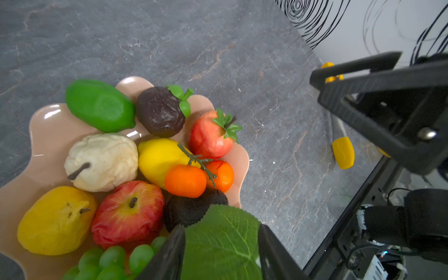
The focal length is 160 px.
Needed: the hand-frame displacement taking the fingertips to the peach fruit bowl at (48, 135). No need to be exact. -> Left: 184 millimeters, up: 19 millimeters and forward: 93 millimeters.
